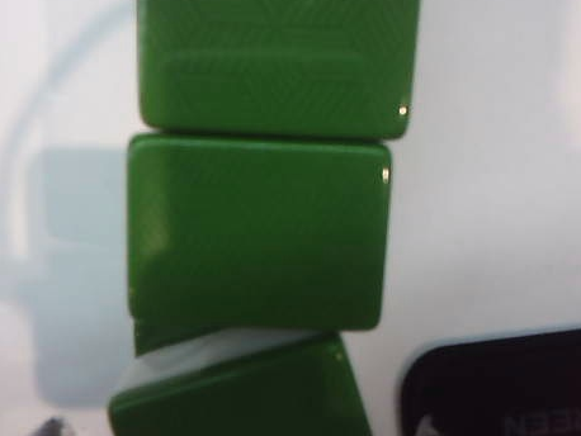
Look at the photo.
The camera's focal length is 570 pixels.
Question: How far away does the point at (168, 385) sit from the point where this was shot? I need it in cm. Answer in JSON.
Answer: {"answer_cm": 10.1}

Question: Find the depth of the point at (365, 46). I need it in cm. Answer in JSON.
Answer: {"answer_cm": 8.9}

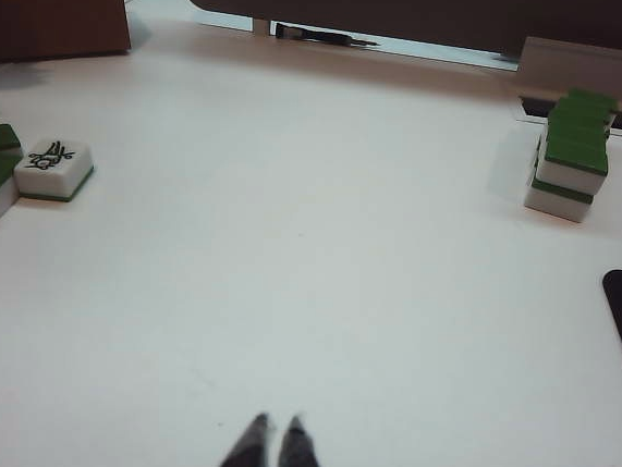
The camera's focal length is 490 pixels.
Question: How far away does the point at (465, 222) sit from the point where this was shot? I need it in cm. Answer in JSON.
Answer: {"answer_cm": 35.7}

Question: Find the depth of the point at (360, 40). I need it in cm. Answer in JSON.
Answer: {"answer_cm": 65.2}

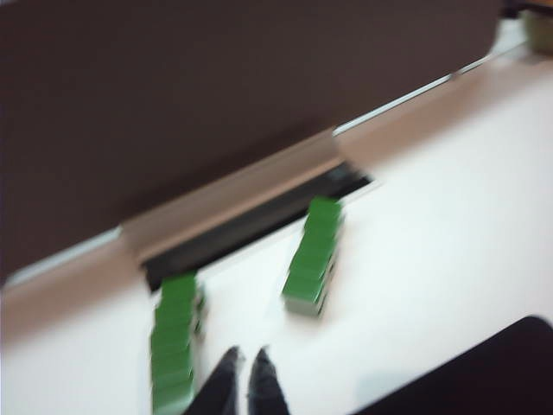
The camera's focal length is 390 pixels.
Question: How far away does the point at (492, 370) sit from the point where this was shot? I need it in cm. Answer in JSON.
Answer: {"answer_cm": 39.4}

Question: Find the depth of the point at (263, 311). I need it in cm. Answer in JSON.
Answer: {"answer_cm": 48.2}

